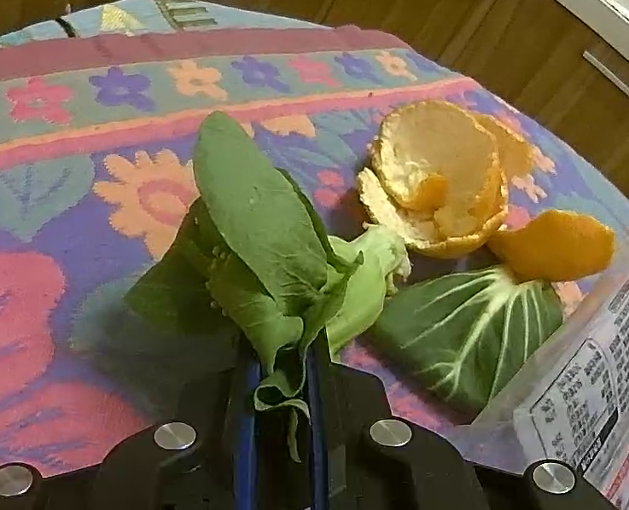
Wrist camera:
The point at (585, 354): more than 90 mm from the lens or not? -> Yes
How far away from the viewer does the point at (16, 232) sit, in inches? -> About 5.7 in
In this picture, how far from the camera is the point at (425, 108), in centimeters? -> About 22.8 cm
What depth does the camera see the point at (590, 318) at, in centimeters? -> About 14.3 cm
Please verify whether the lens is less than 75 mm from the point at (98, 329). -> No
